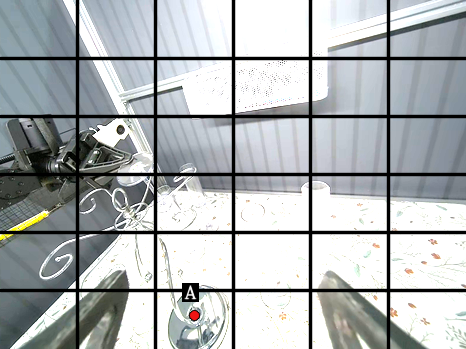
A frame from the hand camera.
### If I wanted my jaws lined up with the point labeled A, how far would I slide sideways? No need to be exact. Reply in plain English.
It comes to 6 cm left.

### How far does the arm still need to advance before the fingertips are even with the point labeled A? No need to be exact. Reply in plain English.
The point labeled A is 20 cm ahead.

